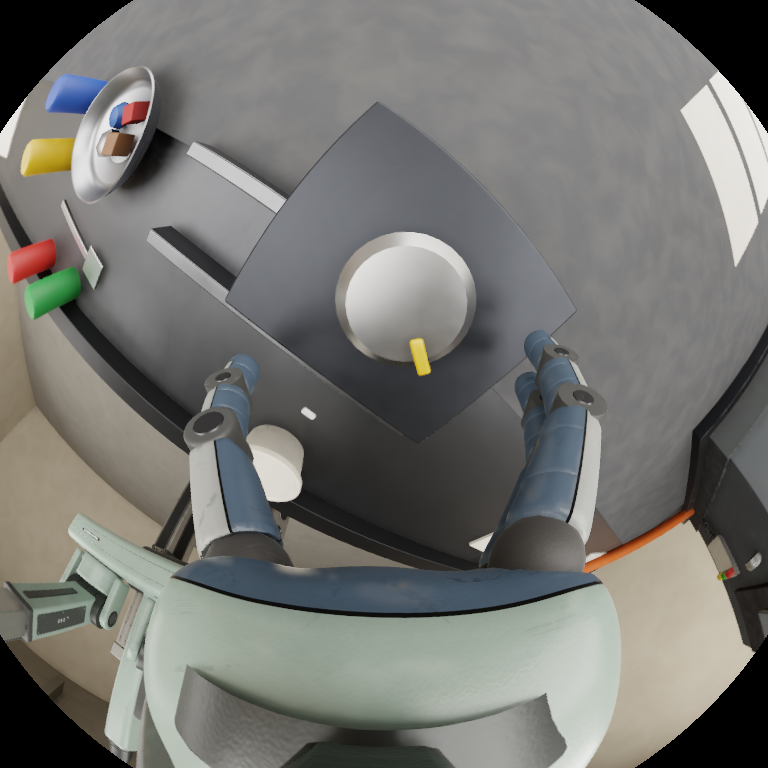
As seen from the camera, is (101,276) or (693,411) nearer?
(101,276)

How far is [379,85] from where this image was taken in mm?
140

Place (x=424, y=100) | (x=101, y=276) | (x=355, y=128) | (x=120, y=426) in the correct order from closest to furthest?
(x=355, y=128), (x=424, y=100), (x=101, y=276), (x=120, y=426)

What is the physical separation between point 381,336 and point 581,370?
288 mm

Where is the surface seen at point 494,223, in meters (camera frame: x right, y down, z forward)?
(0.055, -0.080, 0.114)

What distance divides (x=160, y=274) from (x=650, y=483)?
101.0cm

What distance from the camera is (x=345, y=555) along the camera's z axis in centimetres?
236.1

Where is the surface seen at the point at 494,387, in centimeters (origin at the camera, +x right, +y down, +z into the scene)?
(12.5, 0.4, 29.6)

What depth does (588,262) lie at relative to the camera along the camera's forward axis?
0.697 ft

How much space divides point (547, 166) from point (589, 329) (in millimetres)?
182

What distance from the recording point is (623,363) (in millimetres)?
268

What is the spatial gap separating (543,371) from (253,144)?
0.294 m

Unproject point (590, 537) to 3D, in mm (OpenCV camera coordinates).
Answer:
(591, 439, 548)

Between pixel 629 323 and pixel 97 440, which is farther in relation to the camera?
pixel 97 440

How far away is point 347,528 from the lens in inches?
16.48

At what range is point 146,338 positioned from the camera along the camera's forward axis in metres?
0.282

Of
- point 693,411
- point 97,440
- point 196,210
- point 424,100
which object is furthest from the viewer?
point 97,440

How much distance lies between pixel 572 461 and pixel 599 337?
0.306m

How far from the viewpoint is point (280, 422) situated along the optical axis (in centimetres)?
34.3

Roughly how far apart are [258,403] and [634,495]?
32.24 inches

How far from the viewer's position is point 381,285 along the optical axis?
110mm

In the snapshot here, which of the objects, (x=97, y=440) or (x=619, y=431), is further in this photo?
(x=97, y=440)

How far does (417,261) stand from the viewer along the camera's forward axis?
104 mm
